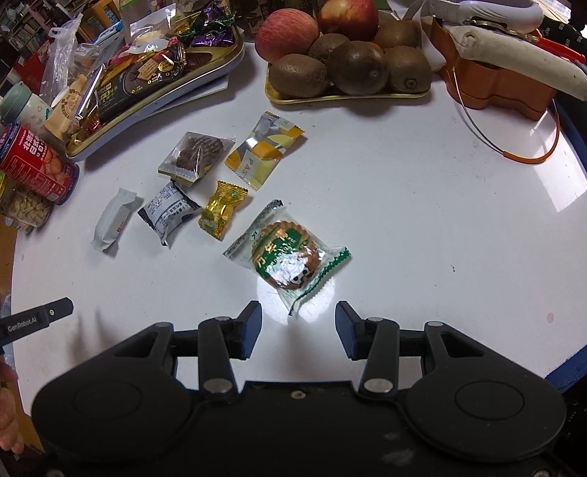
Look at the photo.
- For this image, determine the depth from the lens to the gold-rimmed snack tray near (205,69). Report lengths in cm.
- Estimated at 26.0 centimetres.
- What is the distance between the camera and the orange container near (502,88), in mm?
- Approximately 213 millimetres.
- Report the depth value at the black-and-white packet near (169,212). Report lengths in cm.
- The camera is 23.8 centimetres from the black-and-white packet near (169,212).
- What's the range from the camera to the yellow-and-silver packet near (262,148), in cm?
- Somewhere near 25.0 centimetres.
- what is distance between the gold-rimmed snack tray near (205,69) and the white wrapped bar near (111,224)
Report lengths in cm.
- Approximately 20.8 centimetres.
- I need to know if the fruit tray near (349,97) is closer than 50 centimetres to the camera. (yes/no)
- Yes
